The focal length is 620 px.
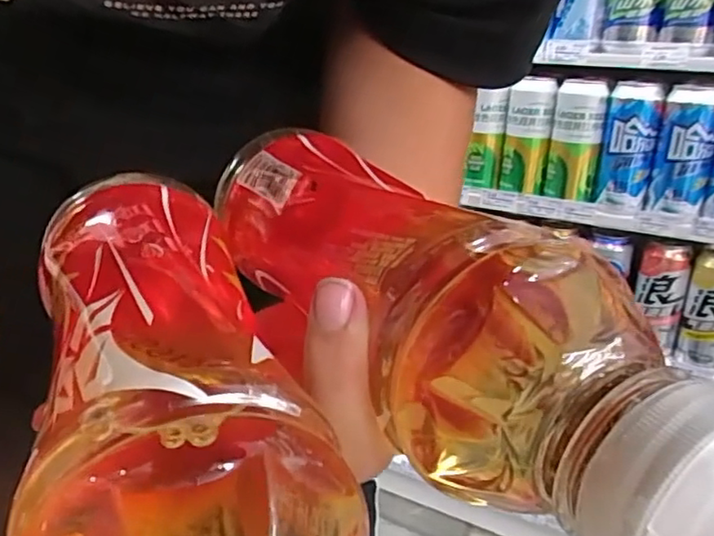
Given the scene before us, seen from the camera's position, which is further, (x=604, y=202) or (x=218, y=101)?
(x=604, y=202)

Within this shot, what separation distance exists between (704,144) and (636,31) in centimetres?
17.0

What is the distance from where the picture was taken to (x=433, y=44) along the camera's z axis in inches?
13.01

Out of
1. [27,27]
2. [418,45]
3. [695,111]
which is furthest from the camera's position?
[695,111]

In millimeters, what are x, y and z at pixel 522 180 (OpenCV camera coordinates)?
(234, -123, 879)

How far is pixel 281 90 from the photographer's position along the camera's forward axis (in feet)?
1.356

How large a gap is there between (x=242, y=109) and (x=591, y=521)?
364mm

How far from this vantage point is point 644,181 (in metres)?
0.815

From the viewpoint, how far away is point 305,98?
40.5 cm

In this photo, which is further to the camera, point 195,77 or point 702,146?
point 702,146

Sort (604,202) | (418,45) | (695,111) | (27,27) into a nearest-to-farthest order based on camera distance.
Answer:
(418,45) → (27,27) → (695,111) → (604,202)

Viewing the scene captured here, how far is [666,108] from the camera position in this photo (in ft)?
2.571

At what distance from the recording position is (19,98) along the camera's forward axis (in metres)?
0.419

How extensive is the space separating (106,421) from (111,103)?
370mm

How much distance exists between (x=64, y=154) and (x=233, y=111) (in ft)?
0.402

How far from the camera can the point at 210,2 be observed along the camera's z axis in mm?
251

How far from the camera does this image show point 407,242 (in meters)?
0.162

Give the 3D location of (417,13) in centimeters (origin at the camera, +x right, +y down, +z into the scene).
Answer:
(3.1, -13.2, 32.3)

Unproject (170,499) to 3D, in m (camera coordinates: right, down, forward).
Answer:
(-0.034, 0.042, 0.112)

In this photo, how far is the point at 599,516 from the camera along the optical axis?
114mm

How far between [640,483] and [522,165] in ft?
2.679

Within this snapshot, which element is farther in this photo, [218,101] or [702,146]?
[702,146]

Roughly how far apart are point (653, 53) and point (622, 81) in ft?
0.152
